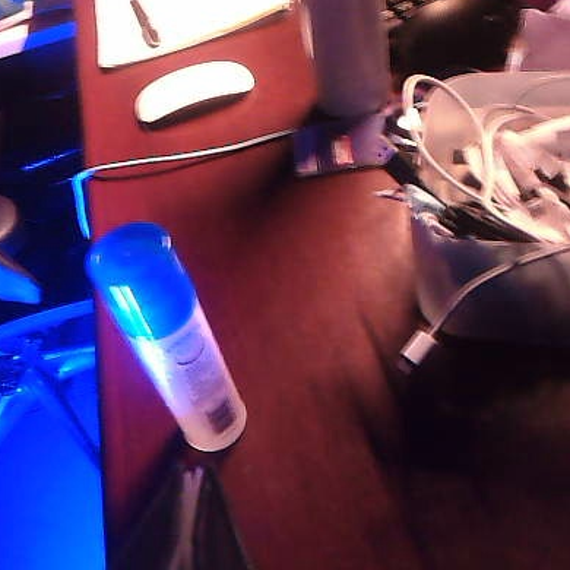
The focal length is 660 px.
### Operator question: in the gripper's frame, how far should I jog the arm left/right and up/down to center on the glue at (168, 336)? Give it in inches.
Left by 1.3 in, then down by 4.8 in

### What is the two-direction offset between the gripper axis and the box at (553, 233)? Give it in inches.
Right by 6.2 in, then down by 4.2 in

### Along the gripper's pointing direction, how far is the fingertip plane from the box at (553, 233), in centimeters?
~23.1 cm

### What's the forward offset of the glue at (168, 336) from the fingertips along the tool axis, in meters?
~0.165 m

